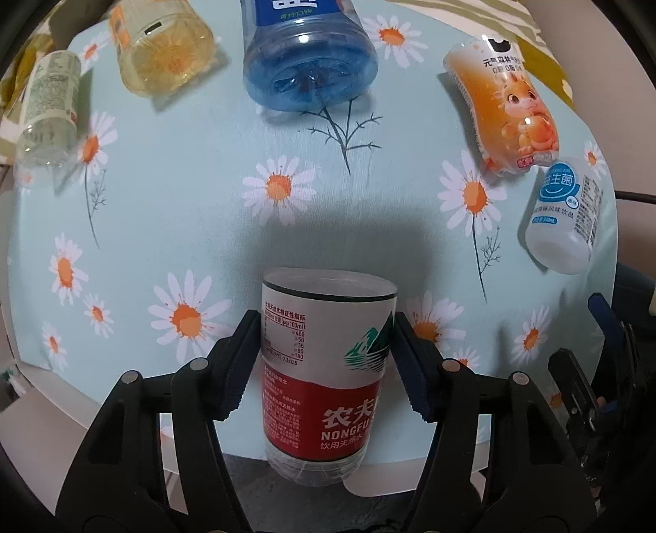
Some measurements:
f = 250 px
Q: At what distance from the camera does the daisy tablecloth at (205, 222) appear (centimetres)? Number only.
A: 13.4
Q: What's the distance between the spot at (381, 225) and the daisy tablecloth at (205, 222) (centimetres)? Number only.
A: 10.3
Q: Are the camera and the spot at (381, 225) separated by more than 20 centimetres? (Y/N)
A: N
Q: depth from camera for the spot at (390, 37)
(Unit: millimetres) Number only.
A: 130
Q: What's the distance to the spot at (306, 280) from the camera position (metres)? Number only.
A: 0.100
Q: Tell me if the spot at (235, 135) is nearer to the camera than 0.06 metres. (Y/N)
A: N
